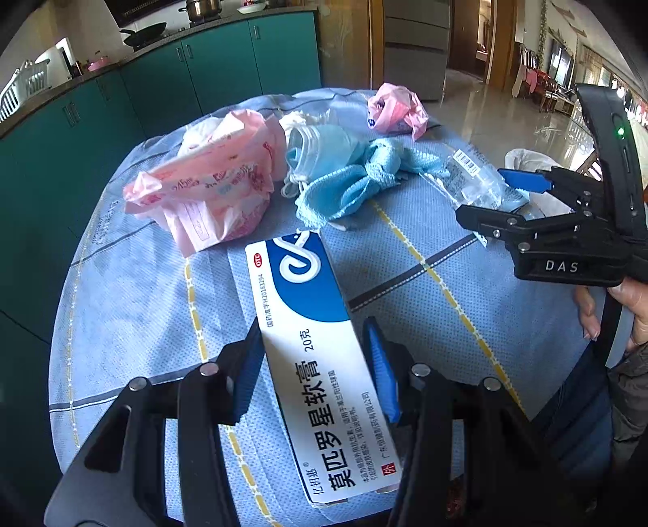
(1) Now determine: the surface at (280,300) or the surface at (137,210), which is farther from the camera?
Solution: the surface at (137,210)
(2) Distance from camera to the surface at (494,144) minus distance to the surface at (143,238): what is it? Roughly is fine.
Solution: 104 centimeters
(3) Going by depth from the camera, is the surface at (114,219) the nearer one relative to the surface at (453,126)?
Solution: yep
